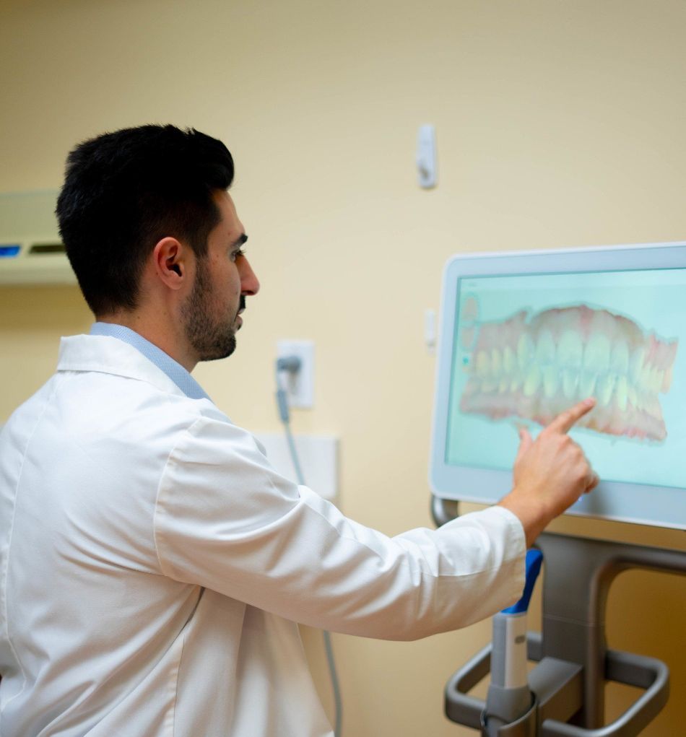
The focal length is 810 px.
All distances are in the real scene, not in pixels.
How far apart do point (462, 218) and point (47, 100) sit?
1.05 metres

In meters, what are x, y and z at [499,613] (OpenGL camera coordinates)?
(0.20, -0.31, -1.04)

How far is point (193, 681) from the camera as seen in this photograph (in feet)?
2.90

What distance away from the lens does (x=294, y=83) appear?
1688mm

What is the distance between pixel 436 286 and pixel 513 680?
795 millimetres

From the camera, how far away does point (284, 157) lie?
5.63 feet

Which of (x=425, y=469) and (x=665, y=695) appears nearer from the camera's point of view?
(x=665, y=695)

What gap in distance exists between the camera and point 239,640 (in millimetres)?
951

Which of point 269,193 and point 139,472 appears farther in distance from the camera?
point 269,193

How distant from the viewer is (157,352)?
1013 millimetres

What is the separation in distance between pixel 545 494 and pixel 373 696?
2.76 feet

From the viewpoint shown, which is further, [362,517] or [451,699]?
[362,517]

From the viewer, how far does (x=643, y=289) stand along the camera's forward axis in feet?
3.59

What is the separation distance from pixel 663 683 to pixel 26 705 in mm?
778

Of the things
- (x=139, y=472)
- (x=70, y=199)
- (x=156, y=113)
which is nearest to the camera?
(x=139, y=472)

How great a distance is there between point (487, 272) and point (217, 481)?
0.57m

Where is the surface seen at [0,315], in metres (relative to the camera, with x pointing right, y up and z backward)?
(-0.84, 0.13, -1.99)

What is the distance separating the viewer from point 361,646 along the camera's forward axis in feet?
5.53

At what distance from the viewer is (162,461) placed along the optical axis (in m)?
0.83

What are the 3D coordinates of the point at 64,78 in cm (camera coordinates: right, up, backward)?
(-65, 67, -189)

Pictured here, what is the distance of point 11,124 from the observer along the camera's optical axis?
1.95 meters

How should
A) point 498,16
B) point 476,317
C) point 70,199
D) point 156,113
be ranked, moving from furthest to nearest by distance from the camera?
point 156,113 > point 498,16 > point 476,317 > point 70,199

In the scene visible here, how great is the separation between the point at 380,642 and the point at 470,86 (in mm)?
1121
